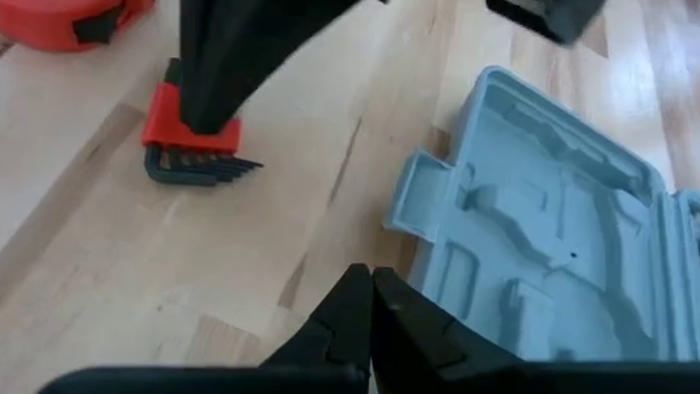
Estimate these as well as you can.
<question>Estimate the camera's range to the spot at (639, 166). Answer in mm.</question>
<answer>242 millimetres</answer>
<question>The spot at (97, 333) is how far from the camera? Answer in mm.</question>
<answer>126 millimetres</answer>
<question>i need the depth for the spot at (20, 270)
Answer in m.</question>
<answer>0.126 metres</answer>
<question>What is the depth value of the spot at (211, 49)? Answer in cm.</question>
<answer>13.4 centimetres</answer>
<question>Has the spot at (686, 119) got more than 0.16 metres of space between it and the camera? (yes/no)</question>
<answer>Yes</answer>
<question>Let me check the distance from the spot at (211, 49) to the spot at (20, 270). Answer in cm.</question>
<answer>9.1 centimetres</answer>
